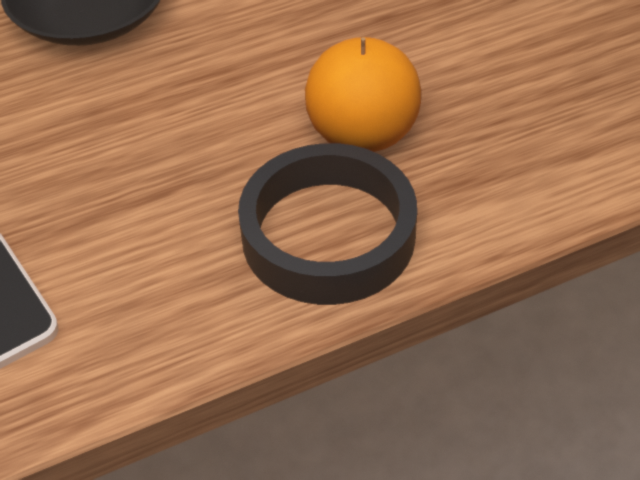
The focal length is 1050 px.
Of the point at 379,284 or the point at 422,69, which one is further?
the point at 422,69

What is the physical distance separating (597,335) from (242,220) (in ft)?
3.844

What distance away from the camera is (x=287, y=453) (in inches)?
59.03

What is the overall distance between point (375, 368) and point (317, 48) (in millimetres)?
967

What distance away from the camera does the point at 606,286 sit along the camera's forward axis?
1.676 meters

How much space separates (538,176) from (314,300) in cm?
15.5

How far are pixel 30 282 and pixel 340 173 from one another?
0.178 m

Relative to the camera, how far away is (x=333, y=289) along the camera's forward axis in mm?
534

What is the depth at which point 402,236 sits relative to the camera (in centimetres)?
54.2

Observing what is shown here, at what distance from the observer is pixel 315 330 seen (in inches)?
21.04

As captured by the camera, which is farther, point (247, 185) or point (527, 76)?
point (527, 76)

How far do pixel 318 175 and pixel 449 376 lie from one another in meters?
1.030

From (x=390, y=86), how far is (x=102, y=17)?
23.1 centimetres

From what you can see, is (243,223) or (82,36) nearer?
(243,223)

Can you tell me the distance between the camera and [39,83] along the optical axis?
2.178ft

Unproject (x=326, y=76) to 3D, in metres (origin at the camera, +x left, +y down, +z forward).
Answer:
(-0.004, -0.090, 0.578)

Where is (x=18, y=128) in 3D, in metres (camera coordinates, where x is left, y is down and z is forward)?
(0.182, -0.067, 0.638)

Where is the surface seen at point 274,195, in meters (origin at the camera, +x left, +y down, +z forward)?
(0.025, -0.025, 0.585)

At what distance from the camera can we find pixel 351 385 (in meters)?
1.570

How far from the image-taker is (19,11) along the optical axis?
688 millimetres

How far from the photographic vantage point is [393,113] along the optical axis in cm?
57.6
